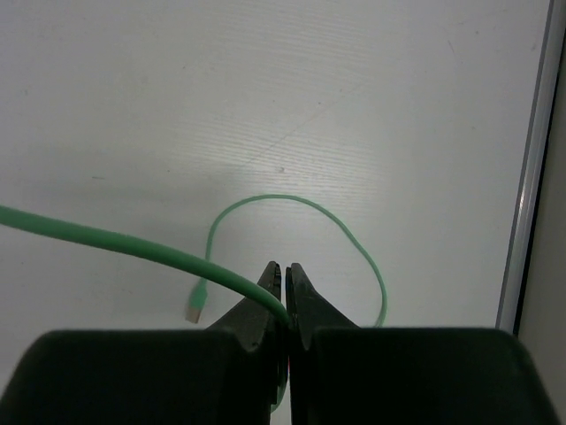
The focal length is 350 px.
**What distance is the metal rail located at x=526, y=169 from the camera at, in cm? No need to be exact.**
Roughly 36 centimeters from the viewpoint.

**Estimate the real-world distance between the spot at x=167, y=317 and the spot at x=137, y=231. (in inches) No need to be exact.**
Best guess: 3 inches.

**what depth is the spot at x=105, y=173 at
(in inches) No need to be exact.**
Estimated at 11 inches.

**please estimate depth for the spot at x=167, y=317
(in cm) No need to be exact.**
Roughly 30 centimeters from the viewpoint.

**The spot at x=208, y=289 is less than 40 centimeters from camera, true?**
yep

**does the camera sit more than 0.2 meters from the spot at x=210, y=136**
yep

